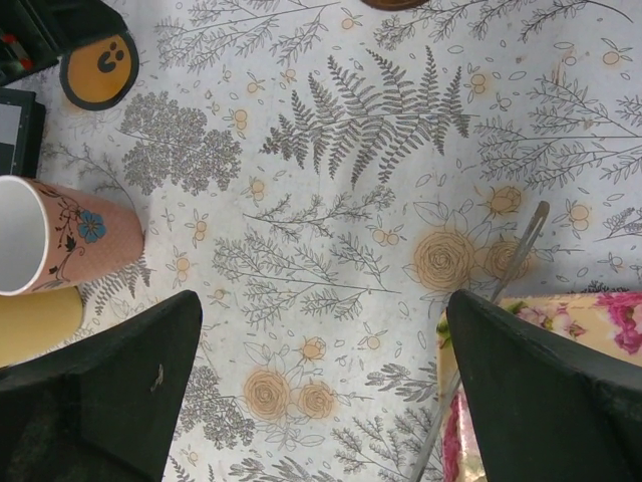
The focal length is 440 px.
Hey, if someone wanted to slide the round orange smiley-face coaster @ (98, 72) so it lines up with the gripper, would they push it right or left in the photo? Right.
Does shifting the gripper leftward increase its distance from the mug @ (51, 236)? Reply YES or NO. NO.
To get the mug to the round orange smiley-face coaster @ (98, 72), which way does it have to go in the frame: down or up? Up.
